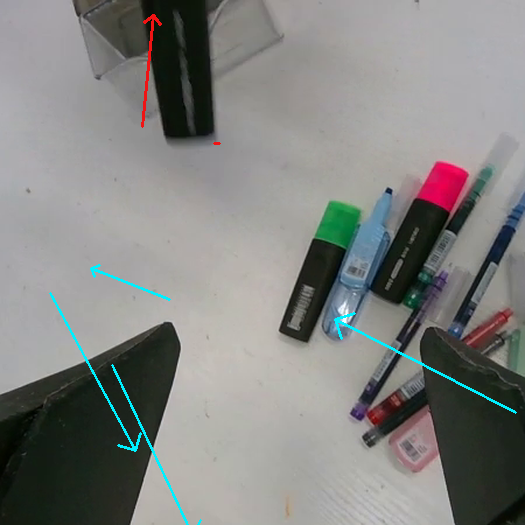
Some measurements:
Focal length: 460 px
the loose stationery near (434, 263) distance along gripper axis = 129 millimetres.
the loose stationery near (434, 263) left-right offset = Right 85 millimetres.
